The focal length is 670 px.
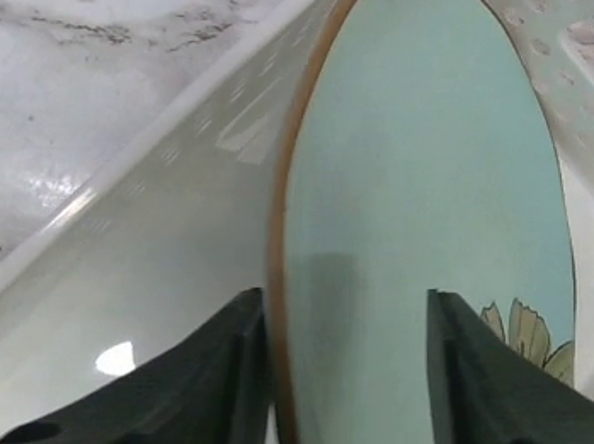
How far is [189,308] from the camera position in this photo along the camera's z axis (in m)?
0.25

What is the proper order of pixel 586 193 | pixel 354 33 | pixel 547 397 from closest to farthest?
pixel 547 397
pixel 354 33
pixel 586 193

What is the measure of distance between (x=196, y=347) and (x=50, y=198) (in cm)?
15.5

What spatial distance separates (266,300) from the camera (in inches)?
4.95

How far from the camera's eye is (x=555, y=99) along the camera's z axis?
24.2 centimetres

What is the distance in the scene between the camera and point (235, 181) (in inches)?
9.95

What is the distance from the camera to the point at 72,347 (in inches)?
9.68

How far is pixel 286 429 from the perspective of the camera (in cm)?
12.0

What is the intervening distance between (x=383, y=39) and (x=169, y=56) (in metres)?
0.10

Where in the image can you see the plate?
(428, 182)

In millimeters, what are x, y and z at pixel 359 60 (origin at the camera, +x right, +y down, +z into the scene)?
(16, -40, 164)

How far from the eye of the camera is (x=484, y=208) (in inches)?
7.88

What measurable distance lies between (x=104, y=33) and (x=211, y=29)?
3.7 cm

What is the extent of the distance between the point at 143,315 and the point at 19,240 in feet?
0.16

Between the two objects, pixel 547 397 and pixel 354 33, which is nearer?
pixel 547 397

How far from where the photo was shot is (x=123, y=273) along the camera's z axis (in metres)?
0.25

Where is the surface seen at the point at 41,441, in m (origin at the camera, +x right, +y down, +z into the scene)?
(-0.026, 0.022, 0.071)

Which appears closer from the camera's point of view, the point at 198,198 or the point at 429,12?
the point at 429,12
